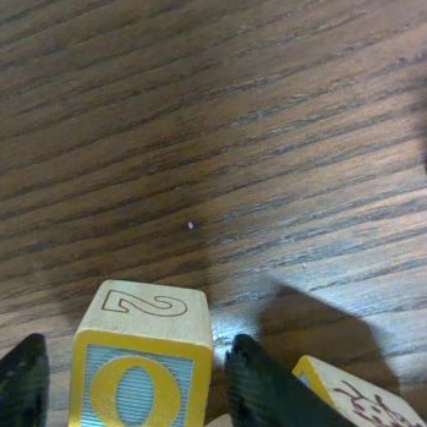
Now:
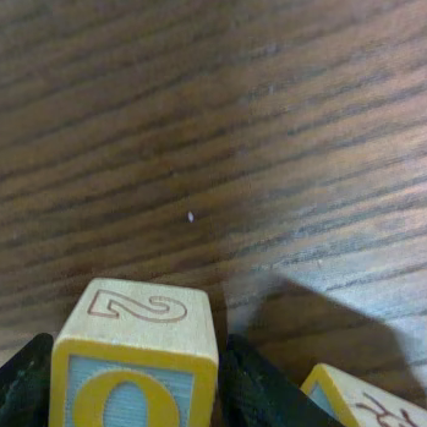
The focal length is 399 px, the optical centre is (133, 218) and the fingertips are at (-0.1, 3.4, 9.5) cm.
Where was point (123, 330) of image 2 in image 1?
[133, 324]
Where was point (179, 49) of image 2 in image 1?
[180, 80]
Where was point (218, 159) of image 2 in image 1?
[214, 175]
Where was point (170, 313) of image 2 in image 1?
[173, 310]
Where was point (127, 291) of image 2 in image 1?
[135, 291]
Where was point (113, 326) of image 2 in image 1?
[124, 320]
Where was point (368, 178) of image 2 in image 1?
[346, 192]
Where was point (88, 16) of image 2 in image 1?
[101, 51]
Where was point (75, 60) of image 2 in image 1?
[89, 89]
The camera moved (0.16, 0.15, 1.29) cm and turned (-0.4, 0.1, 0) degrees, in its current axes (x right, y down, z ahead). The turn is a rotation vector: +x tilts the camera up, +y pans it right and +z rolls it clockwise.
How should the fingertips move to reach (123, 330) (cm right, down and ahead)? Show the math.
Same point in image 1: (133, 324)
Lens distortion: small
With the camera's turn undone = (133, 324) rotated by (0.4, -0.1, 0) degrees = (132, 321)
Parallax in x = 132 - 123 = 9 px, too small to triangulate
Depth by eye ≈ 7.4 cm
Right of the camera = (x - centre x) × depth / focal length = (123 - 133) × 7.4 / 399 = -0.2 cm
Down from the camera = (y - centre y) × depth / focal length = (330 - 218) × 7.4 / 399 = 2.1 cm
Offset = (right, down, depth) - fingertips = (-0.2, 2.1, 7.4) - (-0.1, 3.4, 9.5) = (-0.1, -1.3, -2.1) cm
Between the fingers? no
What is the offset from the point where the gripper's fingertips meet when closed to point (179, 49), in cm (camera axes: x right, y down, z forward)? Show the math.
Same point in image 1: (180, 80)
Lens distortion: small
With the camera's turn undone = (180, 80) rotated by (0.4, -0.1, 0) degrees = (179, 77)
Parallax in y = 77 - 49 = 28 px
Pixels from centre = 77 - 218 = -141 px
Depth = (focal length × move down - pixels from centre × move ahead) / parallax = (399 × 0.15 - (-141) × 1.29) / 28 = (59.85 - (-181.89)) / 28 = 241.74 / 28 = 8.6 cm
Right of the camera = (x - centre x) × depth / focal length = (179 - 133) × 8.6 / 399 = 1.0 cm
Down from the camera = (y - centre y) × depth / focal length = (49 - 218) × 8.6 / 399 = -3.6 cm
Offset = (right, down, depth) - fingertips = (1.0, -3.6, 8.6) - (-0.1, 3.4, 9.5) = (1.1, -7.0, -0.9) cm
Between the fingers? no
